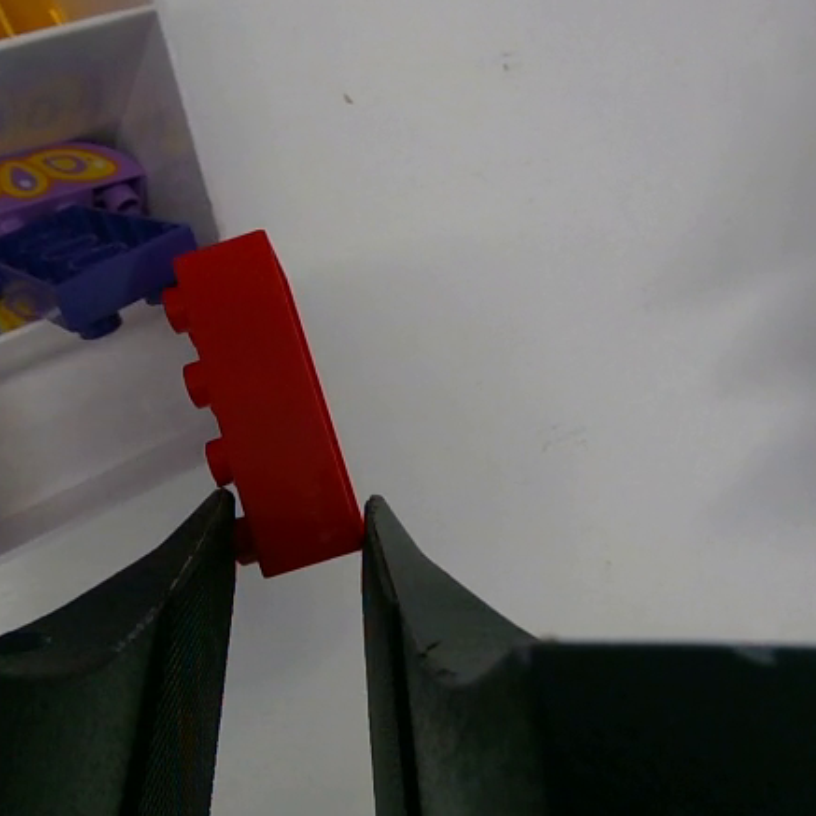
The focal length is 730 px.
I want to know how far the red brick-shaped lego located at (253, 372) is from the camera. It's 13.6 centimetres away.
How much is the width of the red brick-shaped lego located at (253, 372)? Something like 2.0 centimetres.
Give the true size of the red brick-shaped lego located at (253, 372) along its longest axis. close to 6.2 centimetres
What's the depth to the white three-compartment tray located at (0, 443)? It's about 24.2 centimetres away.
